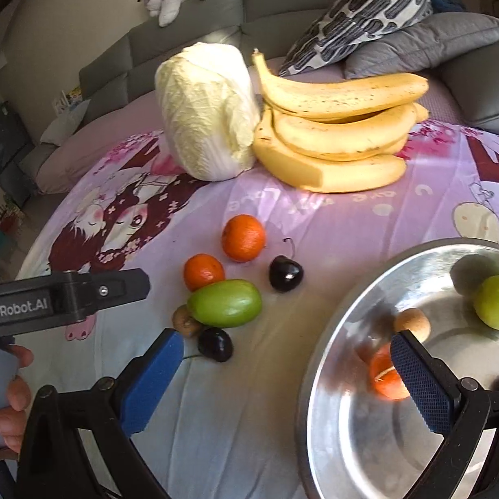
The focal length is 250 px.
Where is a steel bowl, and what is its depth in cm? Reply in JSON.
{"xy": [362, 444], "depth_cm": 12.1}
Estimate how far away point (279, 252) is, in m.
0.218
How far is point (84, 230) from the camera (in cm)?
30.7
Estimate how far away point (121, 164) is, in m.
0.404
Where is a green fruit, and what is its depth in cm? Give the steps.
Position in the image: (224, 303)
Edges: (218, 281), (230, 327)
Size in pixels = sqrt((230 - 218)^2 + (327 - 281)^2) = 48 px
Actual size: about 3.4 cm
Depth = focal length * actual size / size in pixels = 250 * 3.4 / 48 = 17.7 cm
